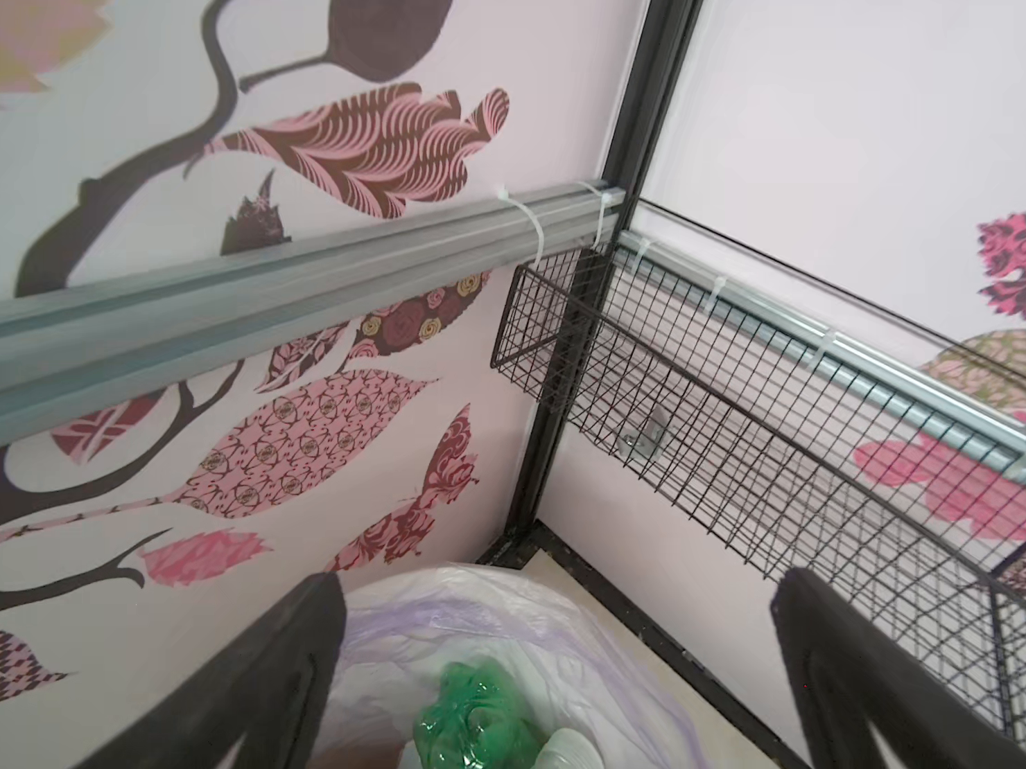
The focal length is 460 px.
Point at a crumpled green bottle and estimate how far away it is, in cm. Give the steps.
Location: (472, 717)
Edge pixels: (419, 713), (533, 713)
Apparent size = 533 - 419 = 114 px
Physical size ~ 7.3 cm
Depth = focal length * physical size / apparent size = 460 * 7.3 / 114 = 29.5 cm
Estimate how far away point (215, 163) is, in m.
0.182
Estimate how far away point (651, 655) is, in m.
0.559
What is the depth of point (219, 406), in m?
0.235
